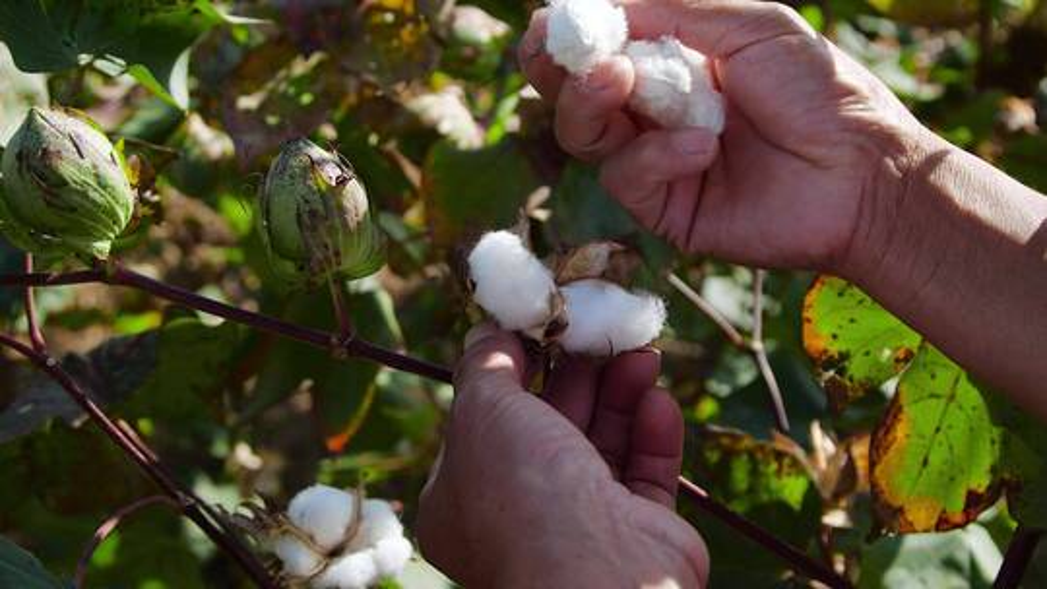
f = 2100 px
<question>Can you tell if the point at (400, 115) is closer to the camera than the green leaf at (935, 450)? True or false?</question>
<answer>False.</answer>
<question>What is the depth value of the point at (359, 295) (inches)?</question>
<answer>Approximately 37.2 inches.</answer>
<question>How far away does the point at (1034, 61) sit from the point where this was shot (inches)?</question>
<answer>Approximately 47.0 inches.</answer>
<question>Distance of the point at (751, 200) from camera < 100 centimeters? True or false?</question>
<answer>True.</answer>
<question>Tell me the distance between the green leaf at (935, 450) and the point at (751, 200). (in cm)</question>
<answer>Approximately 12.2 centimeters.</answer>
